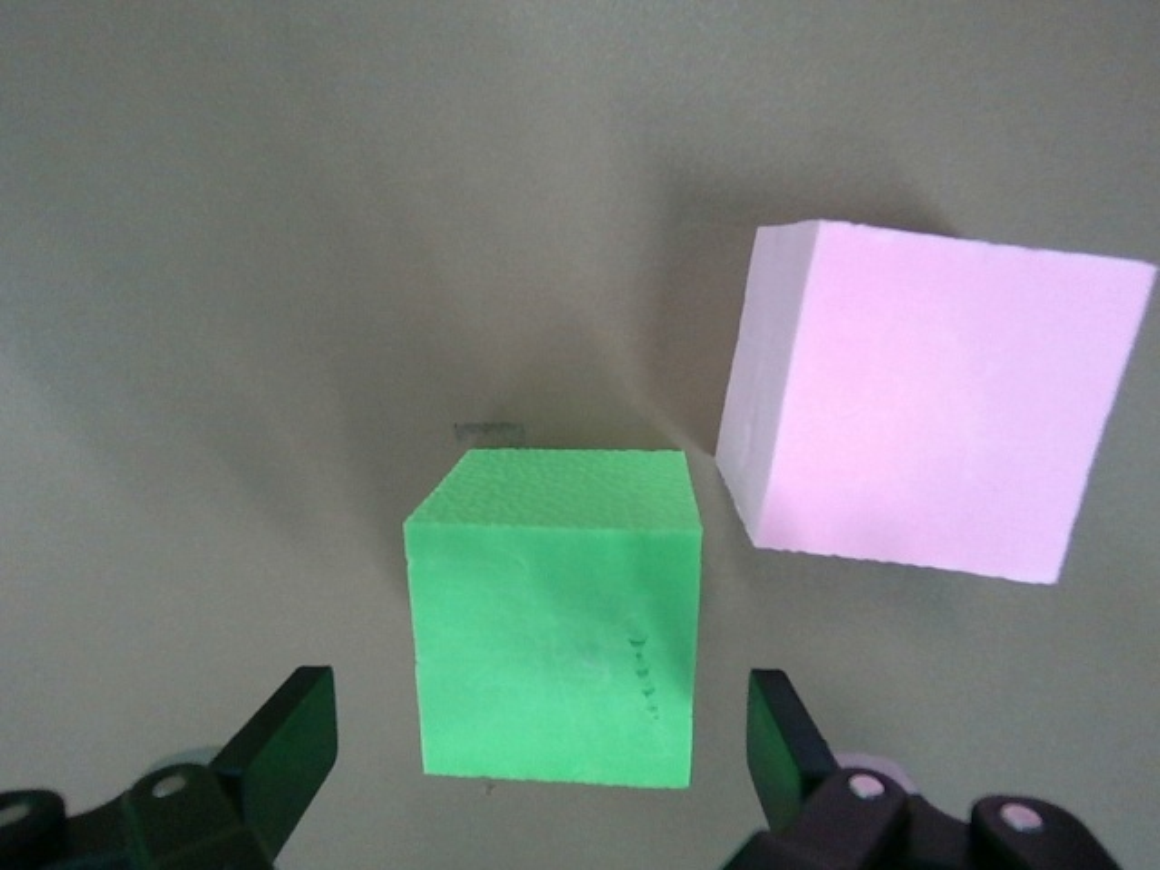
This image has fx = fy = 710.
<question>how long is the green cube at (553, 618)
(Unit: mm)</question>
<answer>It's about 79 millimeters long.</answer>
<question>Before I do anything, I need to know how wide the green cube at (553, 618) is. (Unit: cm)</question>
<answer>Around 5.7 centimeters across.</answer>
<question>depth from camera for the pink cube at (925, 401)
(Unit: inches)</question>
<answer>5.0 inches from the camera.</answer>
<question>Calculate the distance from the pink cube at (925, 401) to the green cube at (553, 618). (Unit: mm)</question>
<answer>Roughly 81 millimeters in a straight line.</answer>
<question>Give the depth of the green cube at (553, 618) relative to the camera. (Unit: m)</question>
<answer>The camera is 0.139 meters from the green cube at (553, 618).</answer>
